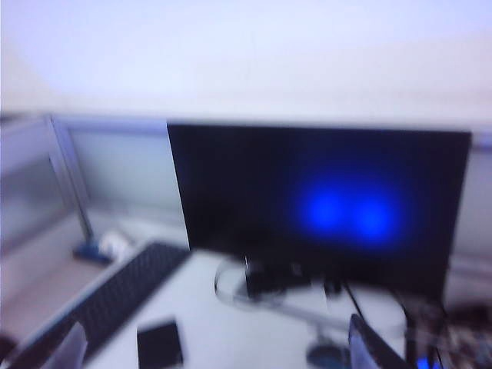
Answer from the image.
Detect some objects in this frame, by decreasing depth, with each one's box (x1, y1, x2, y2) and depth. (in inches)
blue object: [73, 240, 112, 264]; 41.8 in
black keyboard: [9, 243, 190, 369]; 30.5 in
black square object: [138, 321, 183, 369]; 27.2 in
black computer monitor: [168, 122, 470, 300]; 23.5 in

